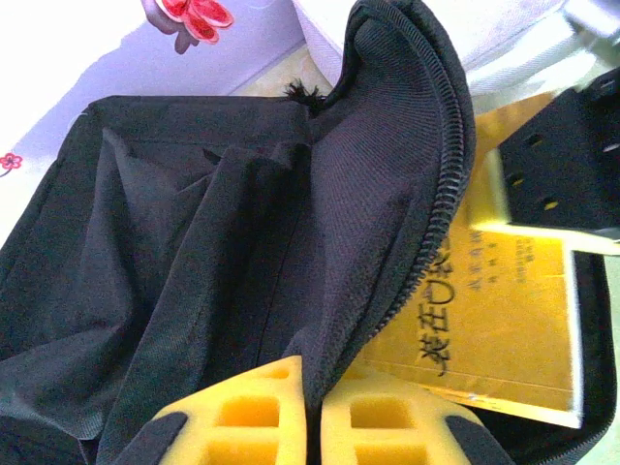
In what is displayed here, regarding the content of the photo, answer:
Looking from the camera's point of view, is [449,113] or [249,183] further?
[249,183]

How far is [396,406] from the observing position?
71 mm

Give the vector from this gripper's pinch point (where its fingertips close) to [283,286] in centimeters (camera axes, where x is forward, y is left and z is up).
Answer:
(16.5, 1.9, -0.7)

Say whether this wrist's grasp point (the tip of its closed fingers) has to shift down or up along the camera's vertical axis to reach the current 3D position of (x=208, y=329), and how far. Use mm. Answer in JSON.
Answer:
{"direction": "down", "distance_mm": 34}

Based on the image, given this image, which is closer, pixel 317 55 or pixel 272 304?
pixel 272 304

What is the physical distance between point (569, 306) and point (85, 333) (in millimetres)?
305

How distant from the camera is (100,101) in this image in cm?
33.7

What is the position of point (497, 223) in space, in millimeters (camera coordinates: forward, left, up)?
(160, -79, 4)

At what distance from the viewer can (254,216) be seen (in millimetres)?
279

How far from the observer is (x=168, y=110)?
1.093 feet

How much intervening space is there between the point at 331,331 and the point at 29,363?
300mm

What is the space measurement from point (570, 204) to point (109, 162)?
1.064 feet

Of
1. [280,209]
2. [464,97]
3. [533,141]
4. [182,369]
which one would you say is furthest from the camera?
[280,209]

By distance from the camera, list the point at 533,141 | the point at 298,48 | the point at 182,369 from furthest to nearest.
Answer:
the point at 298,48
the point at 182,369
the point at 533,141

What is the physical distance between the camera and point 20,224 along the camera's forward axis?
321 mm

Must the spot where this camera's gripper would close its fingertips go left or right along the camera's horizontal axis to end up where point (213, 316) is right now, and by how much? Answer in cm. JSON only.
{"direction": "left", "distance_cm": 6.5}

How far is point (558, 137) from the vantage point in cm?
14.5

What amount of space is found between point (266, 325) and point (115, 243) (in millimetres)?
147

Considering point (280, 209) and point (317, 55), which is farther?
point (317, 55)

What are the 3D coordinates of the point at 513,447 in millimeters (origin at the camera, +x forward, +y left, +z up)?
(156, -85, -89)

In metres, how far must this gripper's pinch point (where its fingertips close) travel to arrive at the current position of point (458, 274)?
0.11

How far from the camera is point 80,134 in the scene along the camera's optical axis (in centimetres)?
33.4

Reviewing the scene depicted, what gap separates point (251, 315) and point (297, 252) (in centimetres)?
5.3

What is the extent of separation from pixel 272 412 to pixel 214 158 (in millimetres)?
269

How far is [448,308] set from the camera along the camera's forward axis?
0.578 ft

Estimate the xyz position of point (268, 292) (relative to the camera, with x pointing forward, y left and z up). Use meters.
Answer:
(0.261, 0.028, -0.041)

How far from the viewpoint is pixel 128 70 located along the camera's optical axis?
1.310ft
